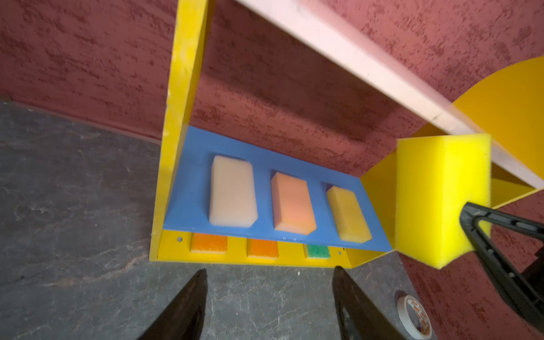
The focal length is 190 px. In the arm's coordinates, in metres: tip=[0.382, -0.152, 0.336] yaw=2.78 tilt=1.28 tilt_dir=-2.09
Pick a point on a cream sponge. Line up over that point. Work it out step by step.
Cream sponge: pixel (232, 191)
Spot straight below the gripper: below the picture
Offset right in the picture ≈ 0.013 m
Offset up in the picture ≈ 0.160 m
Picture right, in the arm's axes = (cos(yaw), sin(yaw)) = (cos(2.78), sin(2.78)) = (-0.935, 0.354)
Picture up, in the arm's axes = (-sin(yaw), cos(yaw)) = (-0.354, -0.935)
Move = offset right × picture right + offset up × picture up = 0.013 × (-0.935, 0.354) + 0.160 × (-0.354, -0.935) = (-0.069, -0.145) m
New position = tip + move = (0.382, -0.152) + (-0.069, -0.145) = (0.313, -0.297) m
Distance to move = √((-0.069)² + (-0.145)²) = 0.161 m
Already lined up (within 0.02 m)? 0.161 ≥ 0.02, so no
